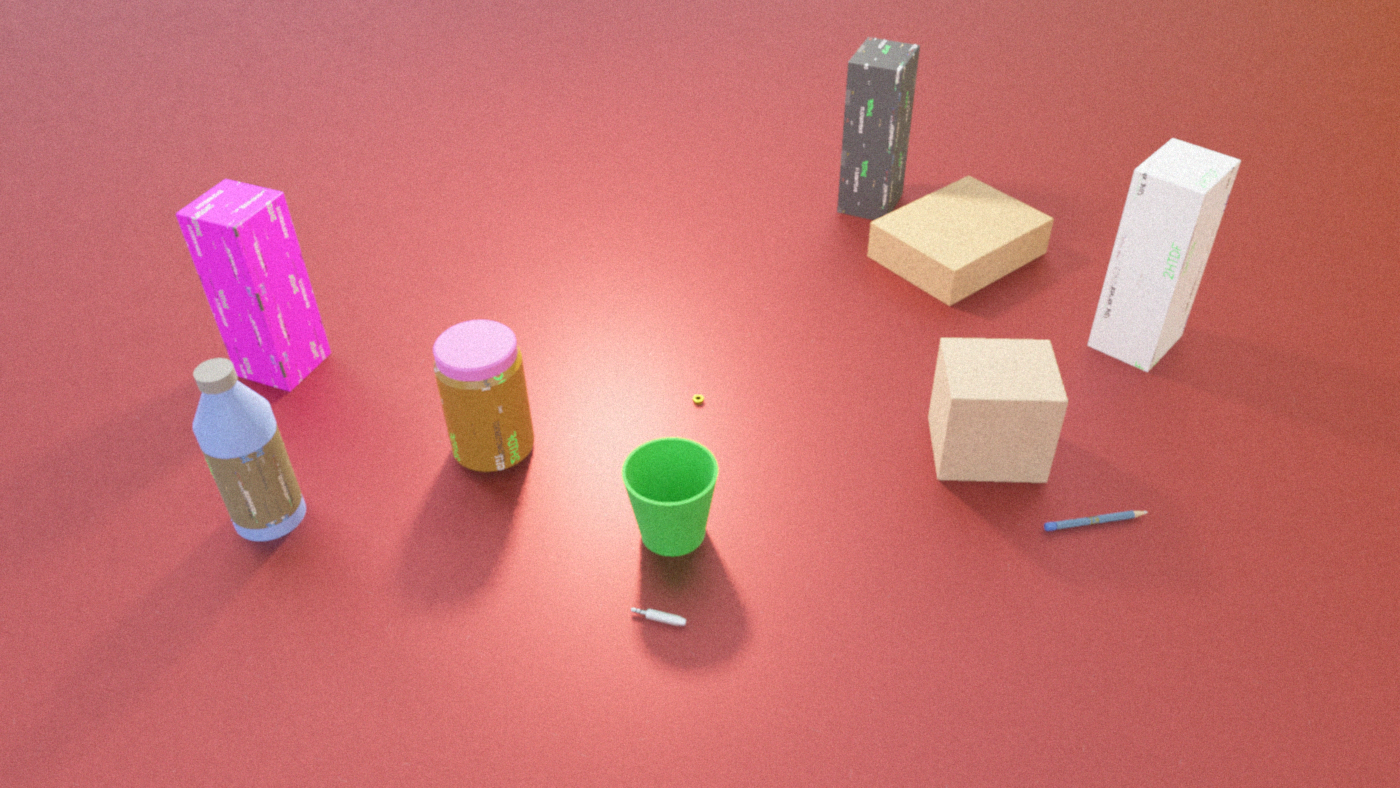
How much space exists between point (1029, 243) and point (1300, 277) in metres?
0.304

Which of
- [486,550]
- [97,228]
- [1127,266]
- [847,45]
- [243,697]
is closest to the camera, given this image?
[243,697]

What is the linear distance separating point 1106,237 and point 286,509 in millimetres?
952

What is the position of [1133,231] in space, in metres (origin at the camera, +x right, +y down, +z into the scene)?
(0.412, -0.154, 1.054)

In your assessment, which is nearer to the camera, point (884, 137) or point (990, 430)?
point (990, 430)

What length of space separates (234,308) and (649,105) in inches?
28.41

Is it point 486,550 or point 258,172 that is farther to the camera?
point 258,172

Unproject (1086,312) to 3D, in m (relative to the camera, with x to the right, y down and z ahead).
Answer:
(0.418, -0.088, 1.200)

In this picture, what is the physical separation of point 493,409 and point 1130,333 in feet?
2.077

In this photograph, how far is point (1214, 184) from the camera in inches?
39.33

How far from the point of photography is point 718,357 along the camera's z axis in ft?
3.779

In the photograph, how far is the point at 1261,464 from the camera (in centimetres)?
102.0

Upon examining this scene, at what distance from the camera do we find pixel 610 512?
98.8 centimetres

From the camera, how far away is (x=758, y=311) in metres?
1.211

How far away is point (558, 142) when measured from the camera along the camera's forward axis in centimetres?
151.0

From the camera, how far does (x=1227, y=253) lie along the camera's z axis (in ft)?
4.202

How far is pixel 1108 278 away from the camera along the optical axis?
109.8 cm

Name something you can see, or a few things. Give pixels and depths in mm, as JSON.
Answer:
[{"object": "cup", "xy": [670, 482], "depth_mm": 972}]
